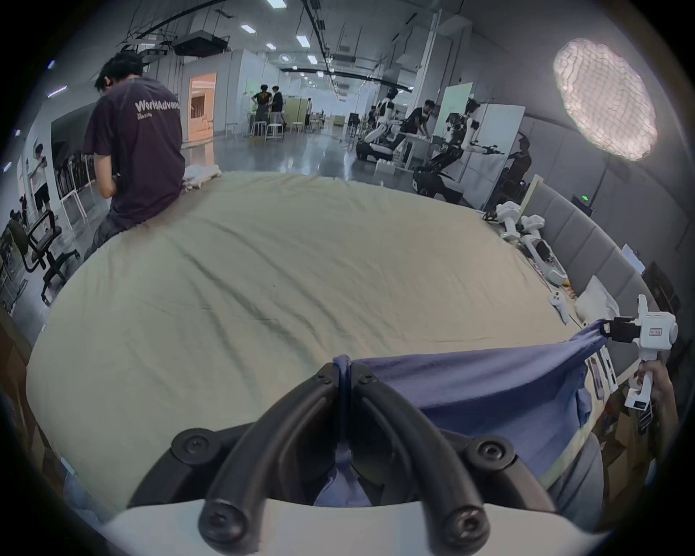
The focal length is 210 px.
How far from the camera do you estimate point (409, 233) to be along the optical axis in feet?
1.907

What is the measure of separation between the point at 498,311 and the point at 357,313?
1.165 feet

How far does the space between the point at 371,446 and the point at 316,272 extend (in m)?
0.336

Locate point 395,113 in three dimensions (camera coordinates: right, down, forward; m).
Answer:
(0.839, -2.943, 2.830)

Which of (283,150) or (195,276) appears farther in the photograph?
(283,150)

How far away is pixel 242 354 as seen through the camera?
24.4cm

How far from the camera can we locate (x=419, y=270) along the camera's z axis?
45.5 centimetres

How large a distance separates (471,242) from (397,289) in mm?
453

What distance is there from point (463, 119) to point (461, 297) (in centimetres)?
262.7

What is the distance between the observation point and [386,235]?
540mm

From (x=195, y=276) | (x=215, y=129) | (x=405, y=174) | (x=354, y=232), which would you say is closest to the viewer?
(x=195, y=276)

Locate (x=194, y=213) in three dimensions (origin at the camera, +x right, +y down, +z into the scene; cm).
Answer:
(-45.1, -19.3, 47.6)

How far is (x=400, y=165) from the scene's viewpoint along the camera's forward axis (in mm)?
3333

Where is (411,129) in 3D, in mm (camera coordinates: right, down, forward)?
(1165, -2727, 3000)

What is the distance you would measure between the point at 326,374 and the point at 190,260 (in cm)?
40.9

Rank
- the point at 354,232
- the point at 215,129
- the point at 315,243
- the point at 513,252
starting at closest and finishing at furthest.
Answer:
the point at 315,243 → the point at 354,232 → the point at 513,252 → the point at 215,129

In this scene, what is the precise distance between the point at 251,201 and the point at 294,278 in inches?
14.48

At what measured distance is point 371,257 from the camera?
455 millimetres

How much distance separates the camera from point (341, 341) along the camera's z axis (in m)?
0.292

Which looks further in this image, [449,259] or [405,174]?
[405,174]

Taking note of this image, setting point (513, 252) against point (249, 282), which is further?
point (513, 252)

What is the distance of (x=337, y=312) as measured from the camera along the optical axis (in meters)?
0.328

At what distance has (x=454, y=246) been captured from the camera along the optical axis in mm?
586
